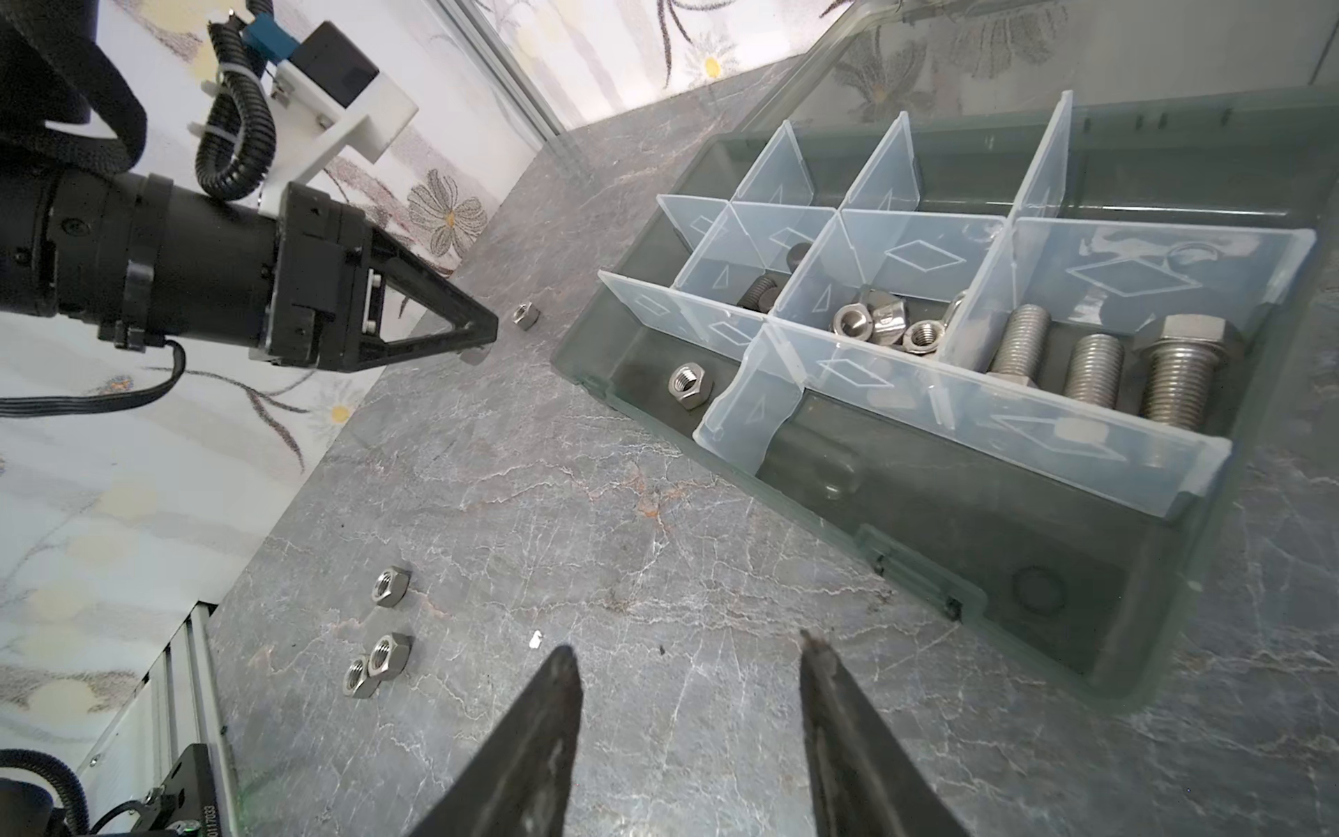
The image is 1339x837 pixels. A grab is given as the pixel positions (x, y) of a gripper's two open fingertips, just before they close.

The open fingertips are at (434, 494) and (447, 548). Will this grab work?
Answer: No

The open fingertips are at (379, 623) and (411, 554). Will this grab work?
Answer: Yes

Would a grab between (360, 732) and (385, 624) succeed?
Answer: Yes

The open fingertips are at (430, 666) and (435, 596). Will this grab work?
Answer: No

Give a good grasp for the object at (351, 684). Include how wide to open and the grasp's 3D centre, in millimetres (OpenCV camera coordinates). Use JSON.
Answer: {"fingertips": [[371, 715], [394, 623]], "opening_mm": 52, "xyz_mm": [-205, 168, 319]}

